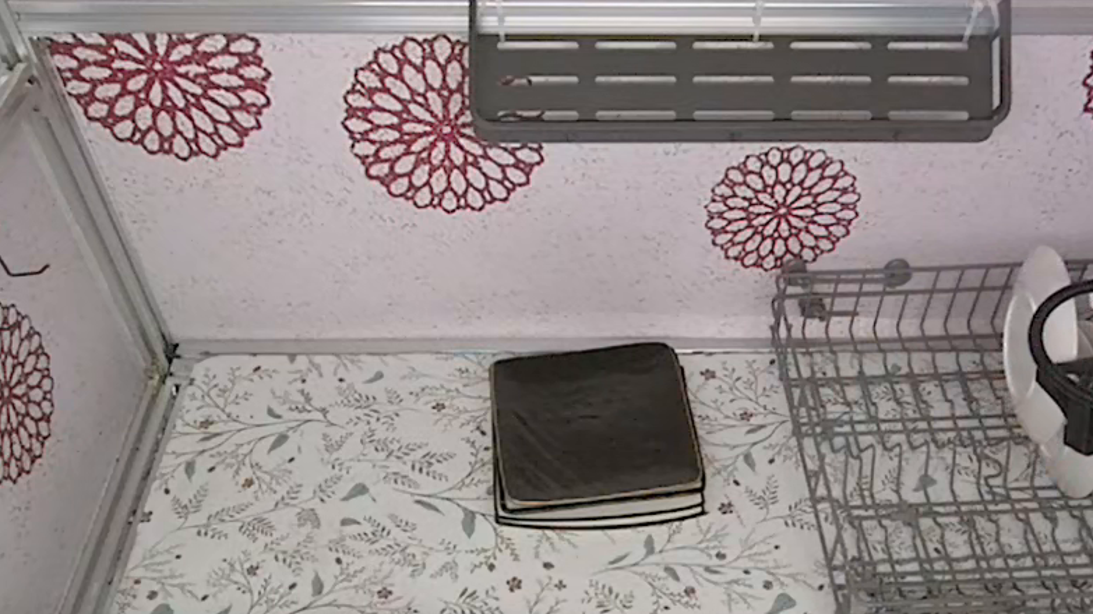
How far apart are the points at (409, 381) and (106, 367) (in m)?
0.337
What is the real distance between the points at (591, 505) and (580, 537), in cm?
3.9
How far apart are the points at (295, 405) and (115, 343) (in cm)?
22.3
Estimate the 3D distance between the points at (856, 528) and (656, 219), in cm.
40.1
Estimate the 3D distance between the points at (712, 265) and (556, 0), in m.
0.380
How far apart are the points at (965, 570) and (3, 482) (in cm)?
93.2
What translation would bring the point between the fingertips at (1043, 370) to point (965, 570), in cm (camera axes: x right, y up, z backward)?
-2.1, -19.0, -13.7
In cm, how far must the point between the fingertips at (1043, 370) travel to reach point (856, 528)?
25.6
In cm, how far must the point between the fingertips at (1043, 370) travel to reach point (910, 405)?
27.2
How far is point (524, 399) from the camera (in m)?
1.117
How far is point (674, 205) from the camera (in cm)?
113.8
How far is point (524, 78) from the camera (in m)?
1.023
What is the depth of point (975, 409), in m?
1.172
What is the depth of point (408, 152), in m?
1.080
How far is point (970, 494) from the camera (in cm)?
110.2
